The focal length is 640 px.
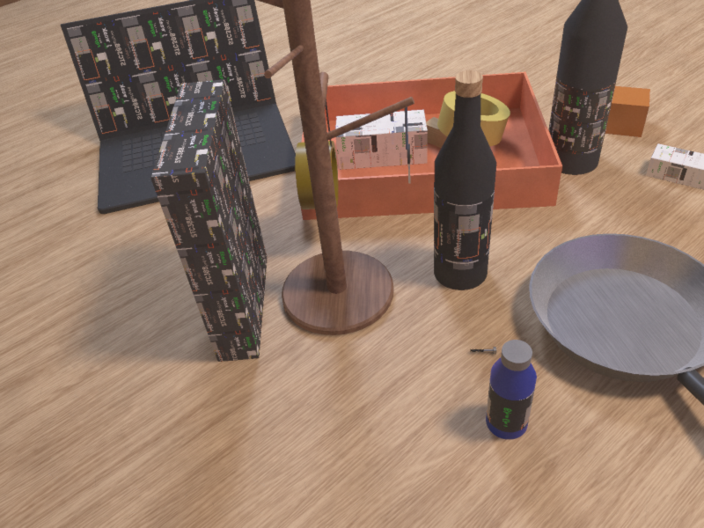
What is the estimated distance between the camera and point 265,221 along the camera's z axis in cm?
103.7

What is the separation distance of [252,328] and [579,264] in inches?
17.92

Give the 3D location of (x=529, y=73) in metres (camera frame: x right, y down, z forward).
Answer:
(0.365, -0.392, 1.317)

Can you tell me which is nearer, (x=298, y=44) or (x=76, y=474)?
(x=298, y=44)

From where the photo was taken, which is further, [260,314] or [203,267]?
[260,314]

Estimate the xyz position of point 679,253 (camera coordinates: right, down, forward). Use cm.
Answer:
(43.3, -1.5, 84.5)

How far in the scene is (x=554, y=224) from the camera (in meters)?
0.971

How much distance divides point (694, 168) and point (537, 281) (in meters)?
0.363

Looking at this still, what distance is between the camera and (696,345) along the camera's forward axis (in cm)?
78.3

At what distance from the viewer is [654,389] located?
2.453 feet

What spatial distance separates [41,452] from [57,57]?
1152mm

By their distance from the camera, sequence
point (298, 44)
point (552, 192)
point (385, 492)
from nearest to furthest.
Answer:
point (298, 44)
point (385, 492)
point (552, 192)

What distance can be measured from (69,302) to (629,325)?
778 mm

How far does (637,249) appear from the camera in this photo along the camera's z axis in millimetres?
874

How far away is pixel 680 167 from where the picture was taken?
998 mm

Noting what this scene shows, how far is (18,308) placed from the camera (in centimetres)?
93.7

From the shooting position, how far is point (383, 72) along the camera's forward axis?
1.373 meters
